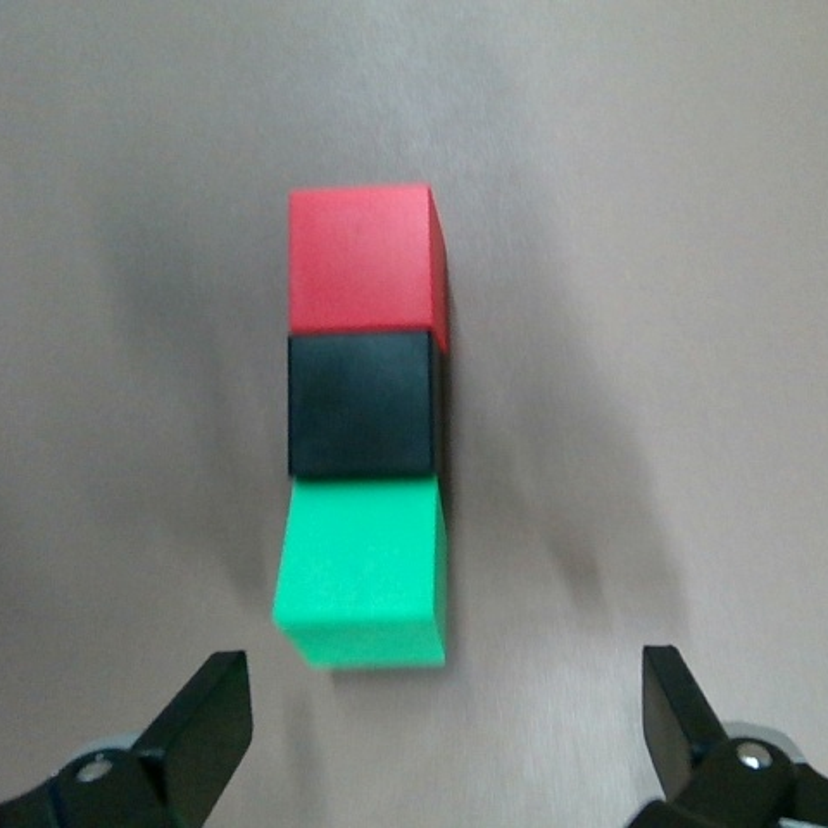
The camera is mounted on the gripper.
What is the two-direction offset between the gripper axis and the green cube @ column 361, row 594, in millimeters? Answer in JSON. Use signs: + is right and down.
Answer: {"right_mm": -17, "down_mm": -25}
